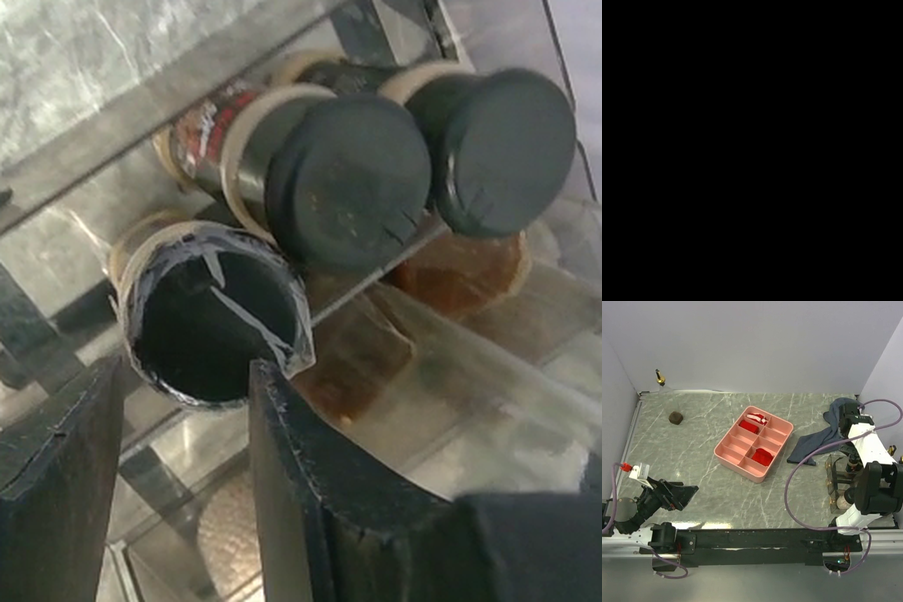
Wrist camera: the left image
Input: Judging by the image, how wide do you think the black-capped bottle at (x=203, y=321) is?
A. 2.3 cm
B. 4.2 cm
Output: B
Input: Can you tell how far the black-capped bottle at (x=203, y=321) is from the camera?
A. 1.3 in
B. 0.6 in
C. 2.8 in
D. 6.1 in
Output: D
